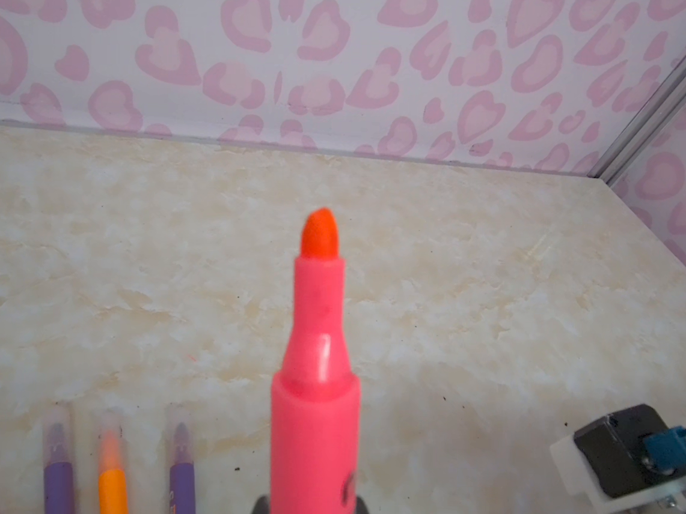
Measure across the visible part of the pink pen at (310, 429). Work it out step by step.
Actual size ≈ 1.4 cm
Opposite edges: (271, 429), (358, 429)
Size in the image = 358 − 271 = 87 px
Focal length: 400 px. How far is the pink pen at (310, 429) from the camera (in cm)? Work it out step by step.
Distance = focal length × actual size / size in the image = 400 × 1.4 / 87 = 6.4 cm
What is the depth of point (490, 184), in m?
0.593
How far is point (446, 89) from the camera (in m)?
0.555
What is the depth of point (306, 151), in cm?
53.7
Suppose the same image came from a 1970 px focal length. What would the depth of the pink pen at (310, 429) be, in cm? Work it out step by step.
Distance = focal length × actual size / size in the image = 1970 × 1.4 / 87 = 31.7 cm
